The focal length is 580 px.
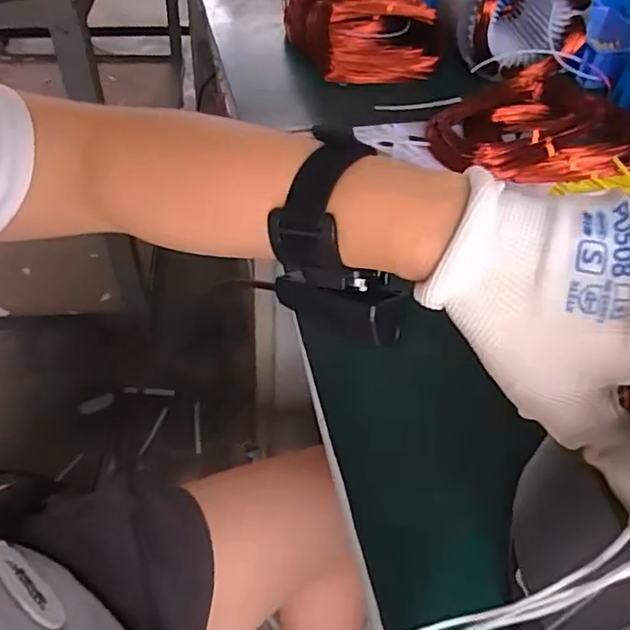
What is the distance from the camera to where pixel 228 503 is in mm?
621

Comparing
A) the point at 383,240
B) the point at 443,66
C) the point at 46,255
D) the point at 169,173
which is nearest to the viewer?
the point at 383,240

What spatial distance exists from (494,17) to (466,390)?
0.475 meters

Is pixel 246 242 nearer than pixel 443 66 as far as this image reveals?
Yes

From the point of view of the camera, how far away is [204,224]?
282mm

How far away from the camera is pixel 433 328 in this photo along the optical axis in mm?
437

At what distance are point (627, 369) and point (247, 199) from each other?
0.169 m

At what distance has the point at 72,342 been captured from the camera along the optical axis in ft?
4.279

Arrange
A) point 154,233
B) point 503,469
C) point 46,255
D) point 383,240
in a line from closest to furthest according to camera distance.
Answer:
point 383,240
point 154,233
point 503,469
point 46,255

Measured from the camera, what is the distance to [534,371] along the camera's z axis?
22.0 centimetres

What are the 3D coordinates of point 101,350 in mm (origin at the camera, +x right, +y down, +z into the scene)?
(-472, 72, 1311)

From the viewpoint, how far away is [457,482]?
44.5 cm

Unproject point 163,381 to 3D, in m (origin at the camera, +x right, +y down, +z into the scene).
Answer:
(-0.333, 0.139, 1.312)

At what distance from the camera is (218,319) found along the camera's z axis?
133.6 cm

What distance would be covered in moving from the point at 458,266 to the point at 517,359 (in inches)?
1.60

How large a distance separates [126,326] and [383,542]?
100.6cm

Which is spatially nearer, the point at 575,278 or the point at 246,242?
the point at 575,278

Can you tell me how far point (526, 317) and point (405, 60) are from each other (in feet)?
1.911

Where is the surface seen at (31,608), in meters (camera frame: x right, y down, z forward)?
(-0.186, 0.189, 0.412)

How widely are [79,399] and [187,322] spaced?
0.896 ft

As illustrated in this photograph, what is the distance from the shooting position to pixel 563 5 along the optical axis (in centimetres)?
63.0

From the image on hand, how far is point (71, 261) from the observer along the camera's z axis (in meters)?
1.261

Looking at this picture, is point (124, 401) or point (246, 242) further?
point (124, 401)
